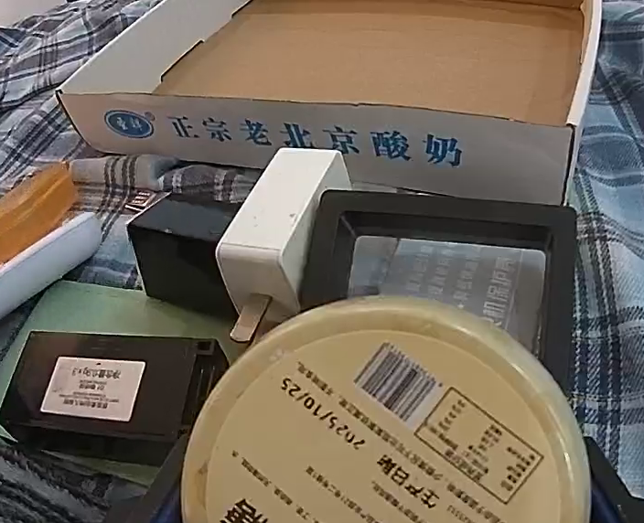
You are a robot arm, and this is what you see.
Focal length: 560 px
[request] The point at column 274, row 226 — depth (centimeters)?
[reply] Roughly 14.9 centimeters from the viewpoint.
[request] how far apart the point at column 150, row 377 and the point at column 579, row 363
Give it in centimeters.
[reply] It comes to 12.3 centimeters.
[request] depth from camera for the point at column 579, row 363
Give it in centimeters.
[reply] The camera is 15.0 centimeters from the point at column 579, row 363.
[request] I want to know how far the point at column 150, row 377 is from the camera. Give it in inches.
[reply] Depth: 5.9 inches.
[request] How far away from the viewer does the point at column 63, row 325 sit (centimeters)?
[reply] Roughly 19.3 centimeters.
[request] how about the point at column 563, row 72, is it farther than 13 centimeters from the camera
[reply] Yes.
